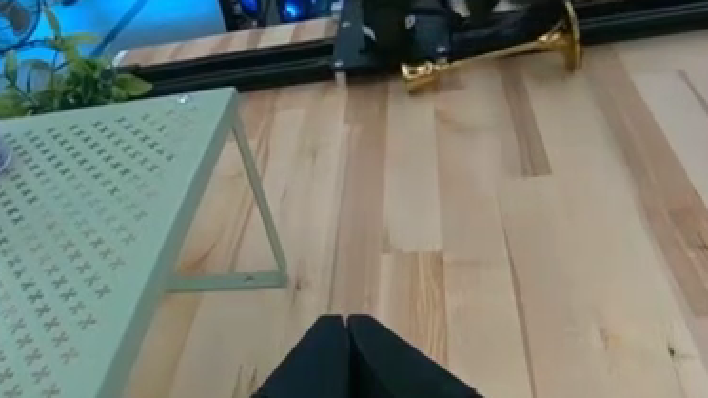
**Question:** Depth order question: does pixel <115, 208> come after pixel <252, 336> going away from the camera?
1) Yes 2) No
**Answer:** 2) No

**Question:** Depth order question: does pixel <2, 86> come after pixel <602, 105> going away from the camera?
1) No 2) Yes
**Answer:** 1) No

**Question:** Depth order question: does pixel <600, 200> come after pixel <271, 39> going away from the camera?
1) No 2) Yes
**Answer:** 1) No

**Question:** Say the depth of pixel <663, 56>.
1) 64.3 centimetres 2) 20.5 centimetres 3) 36.3 centimetres
**Answer:** 1) 64.3 centimetres

**Question:** How much distance lies between pixel <663, 56> and pixel <2, 86>, point to point?
1) 61.0 centimetres 2) 30.3 centimetres
**Answer:** 1) 61.0 centimetres

**Question:** Measure pixel <602, 105> to pixel <600, 200>, straight line.
1) 14.1 centimetres 2) 7.1 centimetres
**Answer:** 1) 14.1 centimetres

